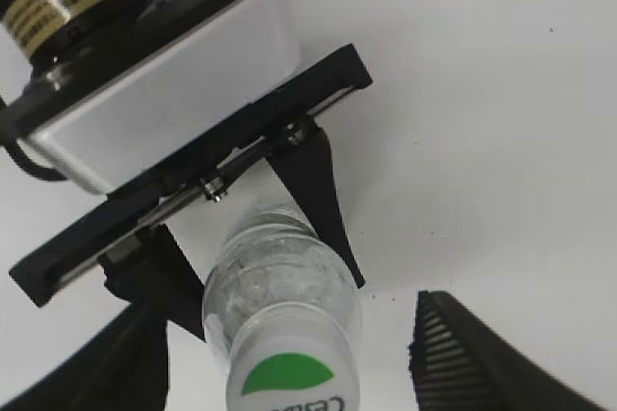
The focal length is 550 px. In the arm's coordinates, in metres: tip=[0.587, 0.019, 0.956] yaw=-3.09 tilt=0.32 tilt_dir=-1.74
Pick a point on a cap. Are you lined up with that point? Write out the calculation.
Cap: at (291, 408)
Going straight down, the gripper lands at: (287, 314)
Error right in the picture ~ 0.000 m
Error up in the picture ~ -0.020 m
Picture right, in the arm's axes = (cos(yaw), sin(yaw)) = (cos(-3.09), sin(-3.09)) = (-0.999, -0.052)
Picture up, in the arm's axes = (-sin(yaw), cos(yaw)) = (0.052, -0.999)
Move = error right * picture right + error up * picture up = 0.000 * (-0.999, -0.052) + (-0.020) * (0.052, -0.999) = (-0.001, 0.020) m
Goal = tip + move = (0.587, 0.019) + (-0.001, 0.020) = (0.586, 0.039) m
Distance to move = sqrt((-0.001)**2 + 0.020**2) = 0.02002 m
Lined up (within 0.02 m)? 0.02002 >= 0.02, so no
